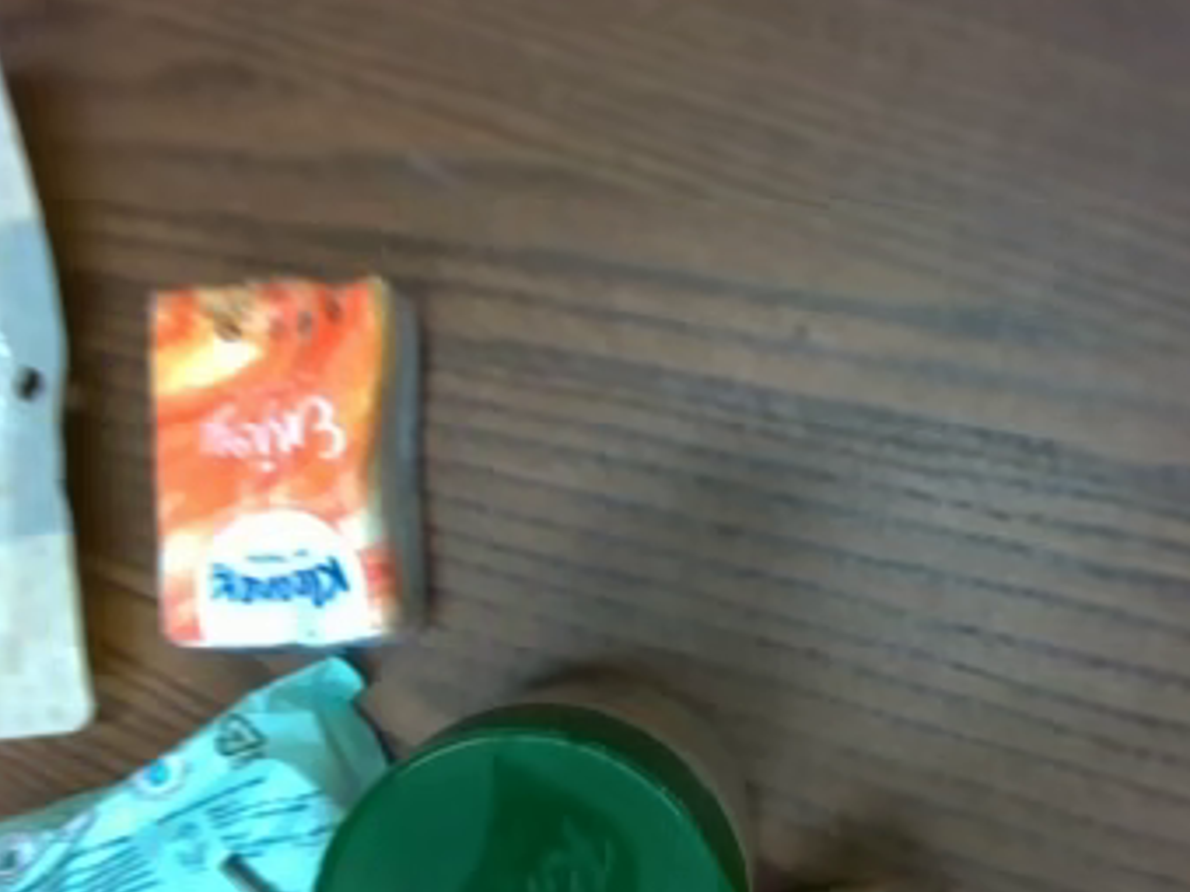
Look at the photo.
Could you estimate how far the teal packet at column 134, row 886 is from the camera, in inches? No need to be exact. 9 in.
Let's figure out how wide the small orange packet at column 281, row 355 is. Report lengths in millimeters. 52 mm.
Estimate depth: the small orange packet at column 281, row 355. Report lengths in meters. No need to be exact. 0.23 m.
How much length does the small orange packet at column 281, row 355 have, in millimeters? 75 mm.
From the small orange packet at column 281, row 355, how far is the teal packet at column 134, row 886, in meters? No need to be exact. 0.11 m.
